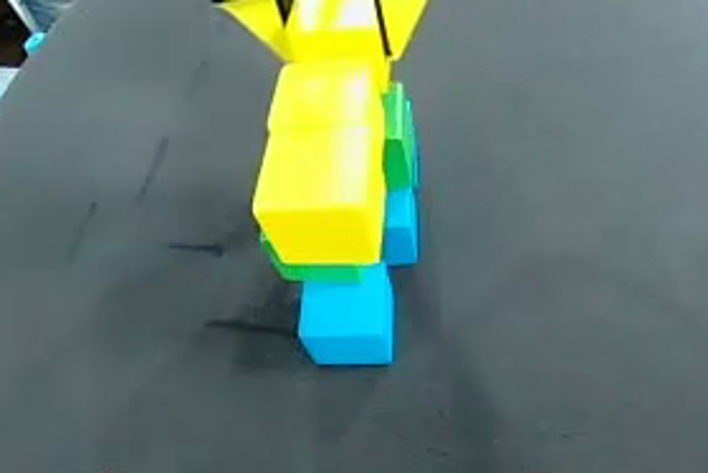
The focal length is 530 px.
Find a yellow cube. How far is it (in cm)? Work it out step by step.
Pixel: (322, 183)
Opposite edges: (318, 130), (318, 264)
Span in the image = 264 − 130 = 134 px
Real span ≈ 3.9 cm
Depth = focal length × real span / span in the image = 530 × 3.9 / 134 = 15.4 cm
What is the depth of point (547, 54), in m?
0.261
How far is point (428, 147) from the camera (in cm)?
24.9
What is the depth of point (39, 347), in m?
0.252
